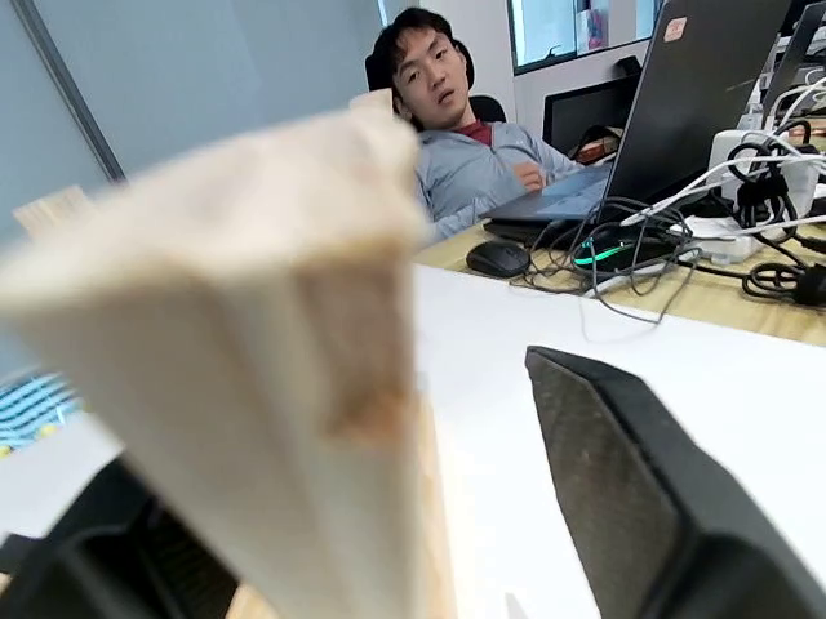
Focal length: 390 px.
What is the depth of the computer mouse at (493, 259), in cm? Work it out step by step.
Real span ≈ 9.6 cm
Opposite edges: (466, 259), (529, 259)
Apparent span = 529 − 466 = 63 px
Depth = focal length × real span / apparent span = 390 × 9.6 / 63 = 59.4 cm
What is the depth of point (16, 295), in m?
0.046
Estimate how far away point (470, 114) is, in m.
1.019
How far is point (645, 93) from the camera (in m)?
0.435
